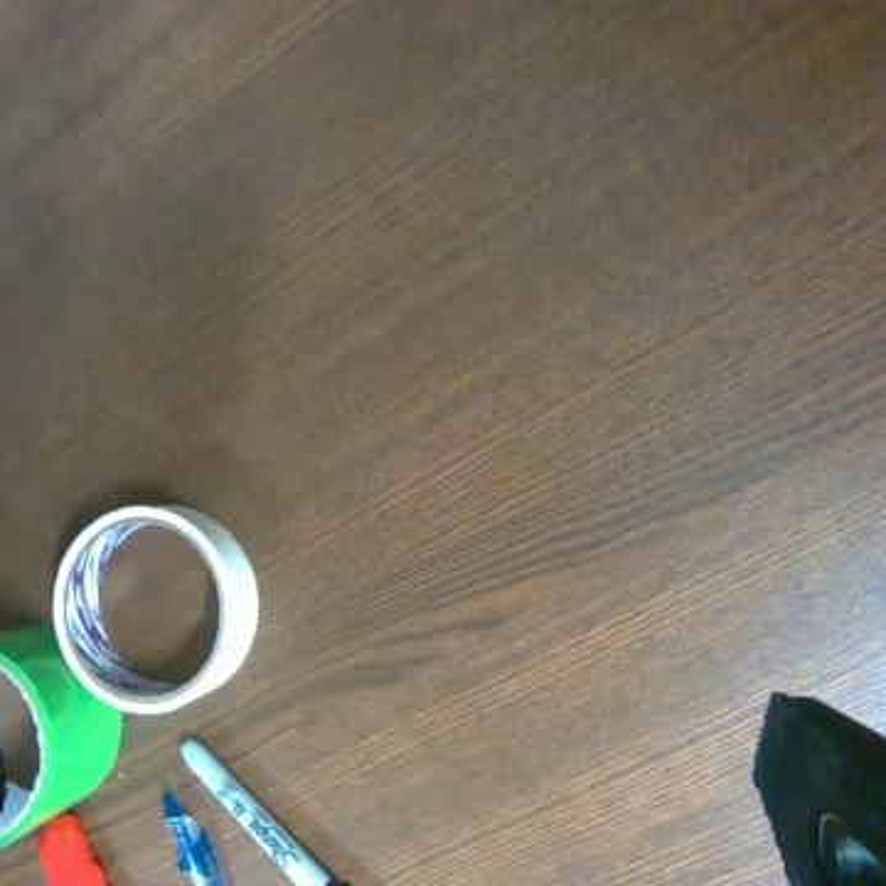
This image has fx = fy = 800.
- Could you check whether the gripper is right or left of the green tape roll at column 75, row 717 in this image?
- right
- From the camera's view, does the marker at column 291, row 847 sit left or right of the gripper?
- left
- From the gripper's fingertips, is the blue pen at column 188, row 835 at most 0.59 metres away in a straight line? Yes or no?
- yes
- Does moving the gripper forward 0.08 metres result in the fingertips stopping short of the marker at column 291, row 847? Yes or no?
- yes
